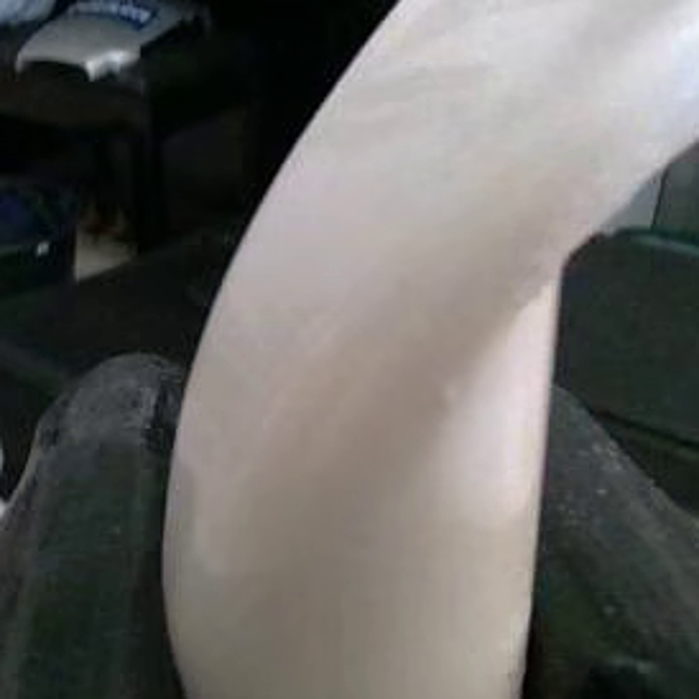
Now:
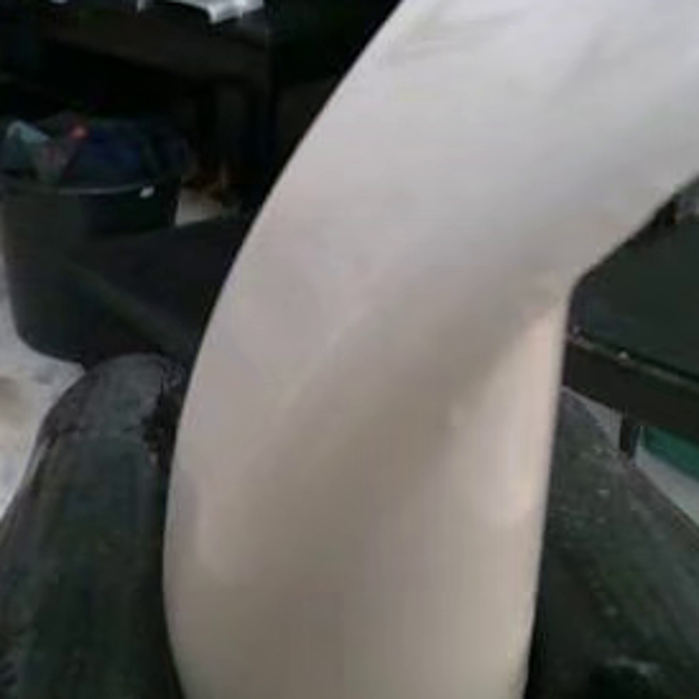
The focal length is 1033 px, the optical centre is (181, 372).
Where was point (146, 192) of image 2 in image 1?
[42, 249]
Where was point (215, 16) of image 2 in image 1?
[92, 72]
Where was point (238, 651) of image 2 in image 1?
on the gripper
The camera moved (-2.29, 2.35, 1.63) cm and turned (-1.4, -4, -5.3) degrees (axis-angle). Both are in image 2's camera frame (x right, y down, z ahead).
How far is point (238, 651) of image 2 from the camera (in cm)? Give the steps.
Same point in image 1: it moves with the camera, so can't triangulate
Depth: about 5.8 cm
